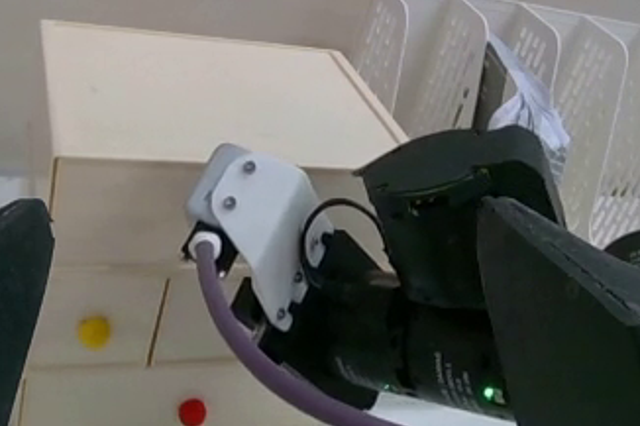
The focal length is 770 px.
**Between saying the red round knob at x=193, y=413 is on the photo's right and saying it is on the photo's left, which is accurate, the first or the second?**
the second

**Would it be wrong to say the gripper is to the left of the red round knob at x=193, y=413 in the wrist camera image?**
yes

